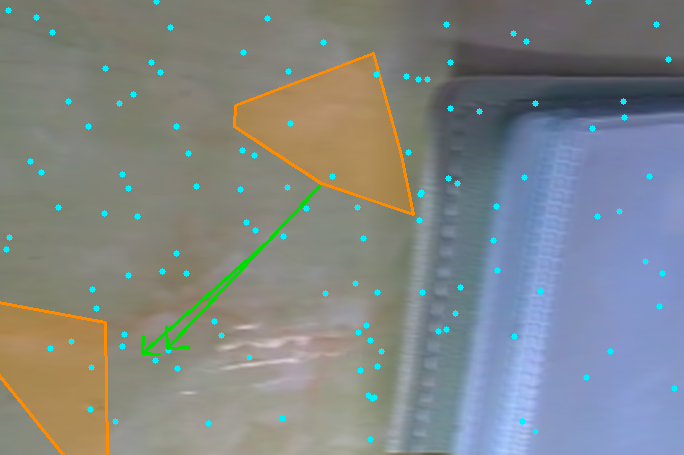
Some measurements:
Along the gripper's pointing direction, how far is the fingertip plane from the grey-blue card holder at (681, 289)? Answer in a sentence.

The approach-axis offset between the TCP and the grey-blue card holder at (681, 289) is 49 millimetres.

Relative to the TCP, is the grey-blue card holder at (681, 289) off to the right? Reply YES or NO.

YES

